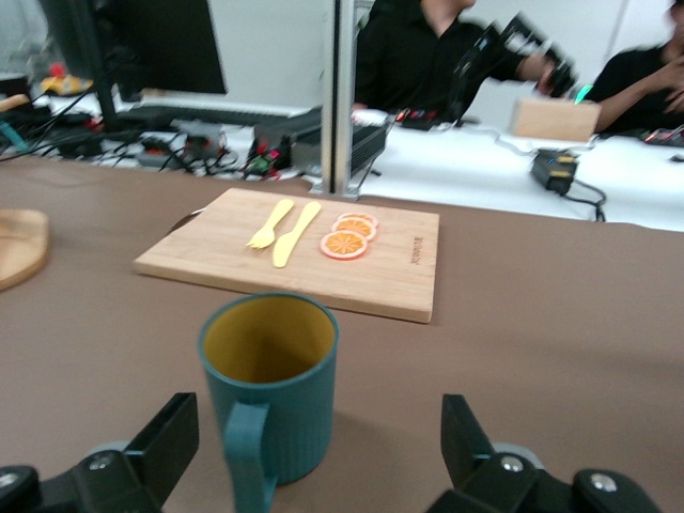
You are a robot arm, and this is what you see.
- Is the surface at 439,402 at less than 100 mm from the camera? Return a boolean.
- False
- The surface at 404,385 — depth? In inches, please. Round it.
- Roughly 13 in
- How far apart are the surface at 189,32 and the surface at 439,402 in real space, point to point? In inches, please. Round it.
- Roughly 35 in
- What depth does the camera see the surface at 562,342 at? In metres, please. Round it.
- Roughly 0.39 m
